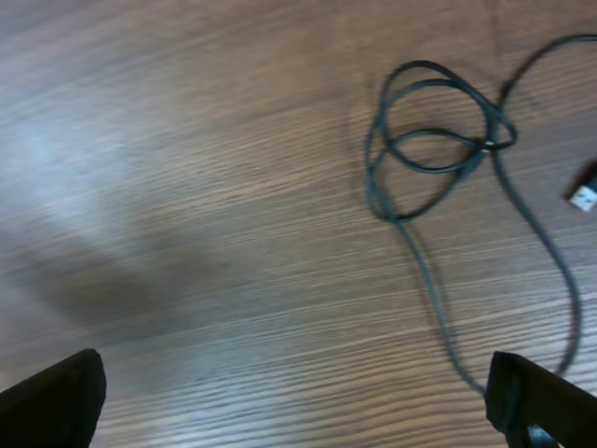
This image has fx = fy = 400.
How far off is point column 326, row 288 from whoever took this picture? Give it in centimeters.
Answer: 28.6
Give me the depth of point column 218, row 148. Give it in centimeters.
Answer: 27.3
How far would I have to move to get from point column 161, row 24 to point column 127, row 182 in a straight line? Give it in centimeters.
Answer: 10.8
